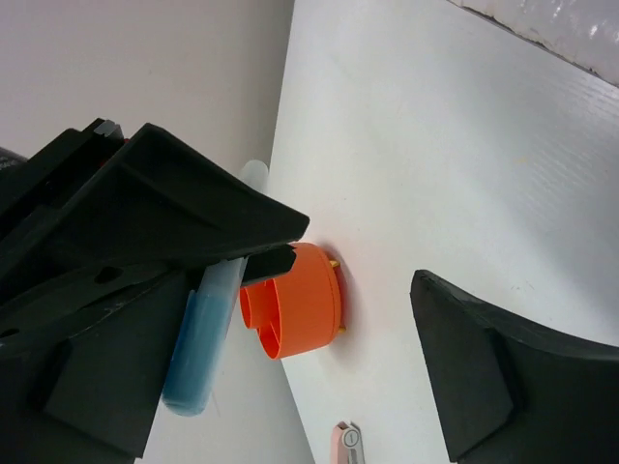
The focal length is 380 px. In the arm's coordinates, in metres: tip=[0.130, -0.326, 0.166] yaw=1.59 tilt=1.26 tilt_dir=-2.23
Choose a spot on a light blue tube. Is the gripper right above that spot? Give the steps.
Light blue tube: at (211, 304)
Where the gripper would land: (297, 278)
Offset right in the image ≈ -0.003 m
Offset up in the image ≈ -0.007 m
Image right, in the arm's axes = (cos(yaw), sin(yaw)) = (cos(1.59), sin(1.59)) = (-0.019, 1.000)
Image up, in the arm's axes = (-sin(yaw), cos(yaw)) = (-1.000, -0.019)
Move = offset right · image right + offset up · image up = -0.003 · (-0.019, 1.000) + (-0.007) · (-1.000, -0.019) = (0.007, -0.003) m
New position = tip + move = (0.130, -0.326) + (0.007, -0.003) = (0.137, -0.329) m
Distance to move = √(0.007² + (-0.003)²) = 0.008 m
Lined up (within 0.02 m)? 0.008 < 0.02, so yes
